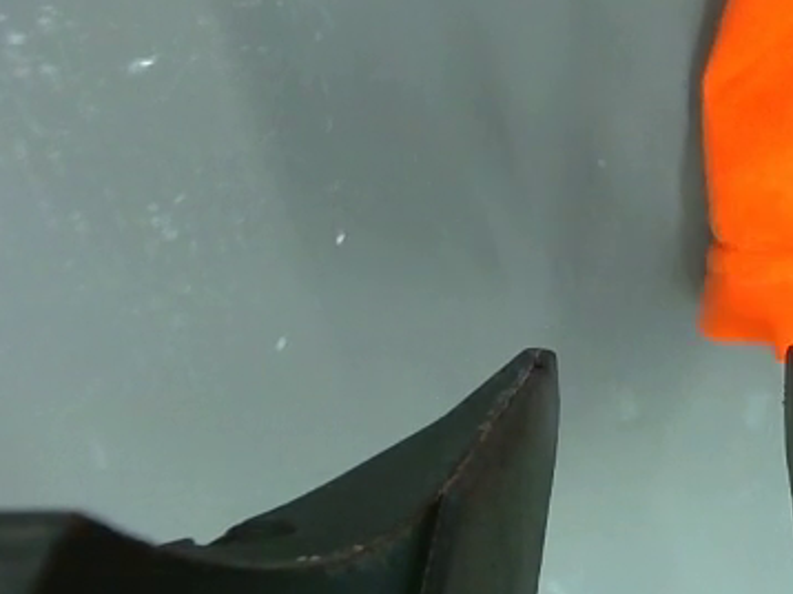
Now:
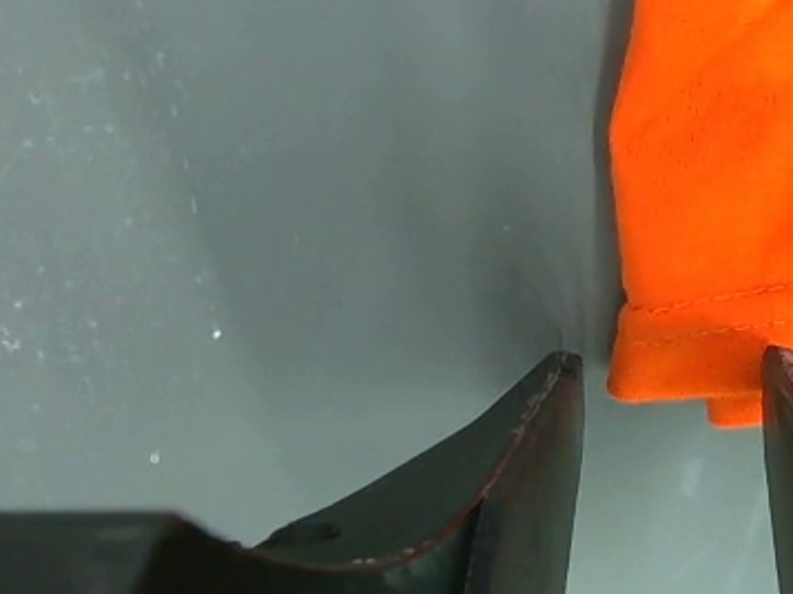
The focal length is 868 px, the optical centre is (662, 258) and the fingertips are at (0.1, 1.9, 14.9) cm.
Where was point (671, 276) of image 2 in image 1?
[753, 220]
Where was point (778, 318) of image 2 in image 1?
out of view
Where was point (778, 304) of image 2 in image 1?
out of view
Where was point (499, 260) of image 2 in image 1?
[593, 192]
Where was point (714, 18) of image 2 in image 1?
out of view
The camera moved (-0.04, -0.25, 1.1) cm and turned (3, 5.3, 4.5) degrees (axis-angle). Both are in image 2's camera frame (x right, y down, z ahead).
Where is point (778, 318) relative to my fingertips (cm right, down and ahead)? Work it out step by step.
Match in image 1: out of view, so can't triangulate
Estimated depth ≈ 14.8 cm
Right of the camera = (x - centre x) * depth / focal length = (778 - 662) * 14.8 / 868 = 2.0 cm
Down from the camera = (y - centre y) * depth / focal length = (318 - 258) * 14.8 / 868 = 1.0 cm
From the fingertips = (right, down, depth) - fingertips = (2.0, 1.0, 14.8) - (0.1, 1.9, 14.9) = (1.9, -0.9, -0.1) cm
If I closed now, would that point be between the fingertips? maybe
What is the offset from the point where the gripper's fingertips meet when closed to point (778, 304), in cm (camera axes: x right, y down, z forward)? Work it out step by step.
Match in image 1: out of view, so can't triangulate
Estimated depth ≈ 14.8 cm
Right of the camera = (x - centre x) * depth / focal length = (778 - 662) * 14.8 / 868 = 2.0 cm
Down from the camera = (y - centre y) * depth / focal length = (304 - 258) * 14.8 / 868 = 0.8 cm
From the fingertips = (right, down, depth) - fingertips = (2.0, 0.8, 14.8) - (0.1, 1.9, 14.9) = (1.9, -1.1, -0.1) cm
If I closed now, would that point be between the fingertips? maybe
